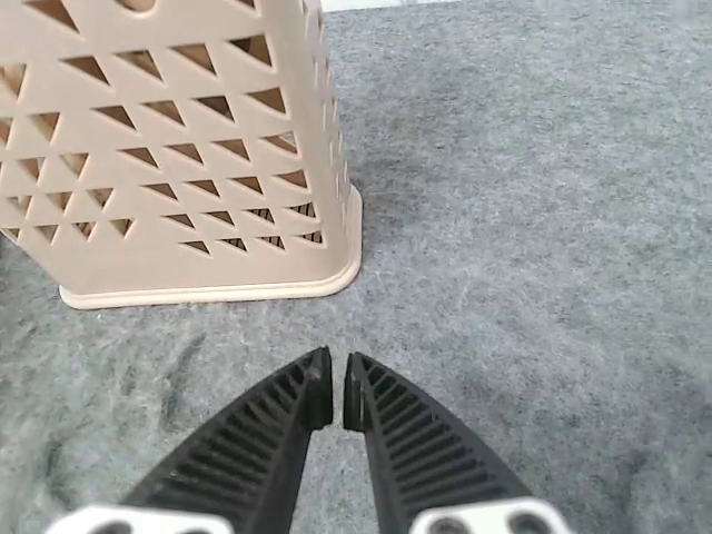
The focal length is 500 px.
depth from camera for the surface at (185,254)
I need it in cm. Just the number.
20.3
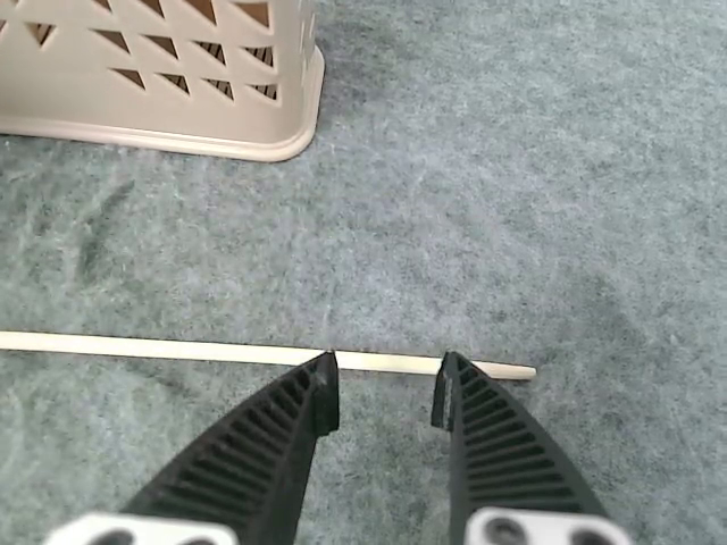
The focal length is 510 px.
depth from camera for the surface at (548,404)
I need it in cm. Just the number.
17.4
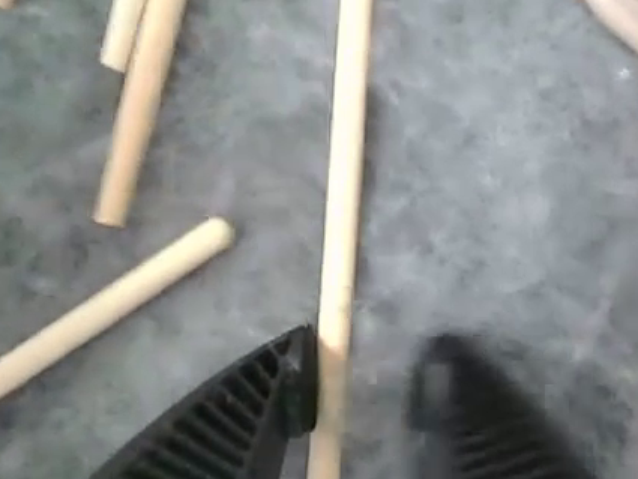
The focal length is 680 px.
depth from camera for the surface at (227,470)
I need it in cm. Just the number.
9.4
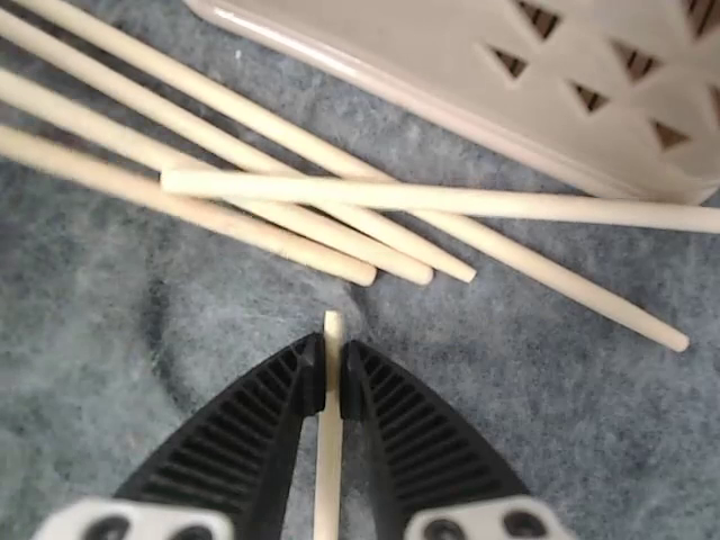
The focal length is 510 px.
depth from camera for the surface at (360,506)
I need it in cm. Just the number.
12.3
